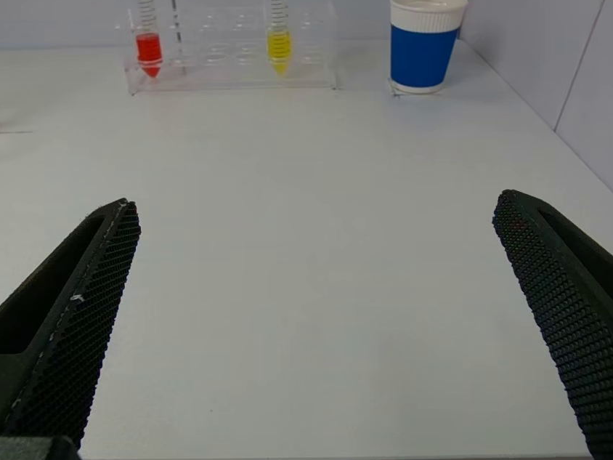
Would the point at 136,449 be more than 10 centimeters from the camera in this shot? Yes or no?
Yes.
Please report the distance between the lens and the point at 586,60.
About 41.1 centimeters.
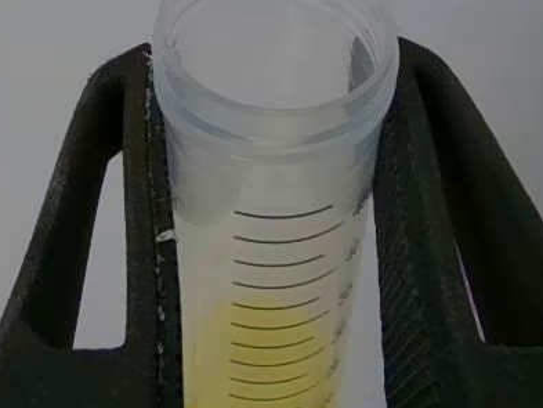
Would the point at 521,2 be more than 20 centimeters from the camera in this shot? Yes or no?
Yes.
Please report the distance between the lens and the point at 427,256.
About 9.3 centimeters.
